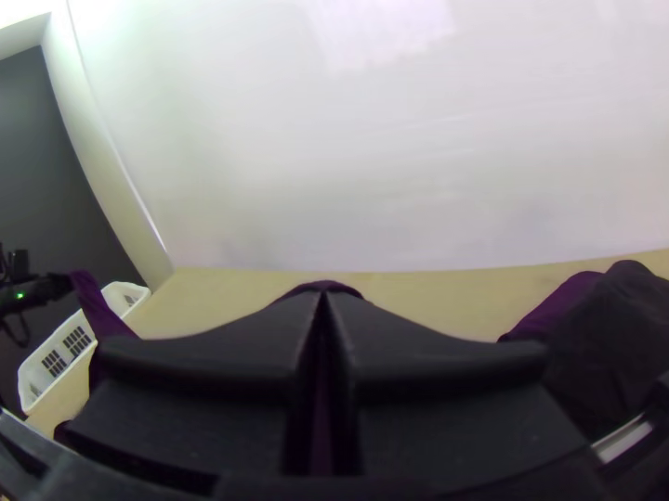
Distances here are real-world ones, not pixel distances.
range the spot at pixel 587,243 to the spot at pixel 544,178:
164 millimeters
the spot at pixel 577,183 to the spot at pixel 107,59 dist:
1312 millimeters
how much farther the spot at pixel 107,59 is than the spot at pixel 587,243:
262 millimeters
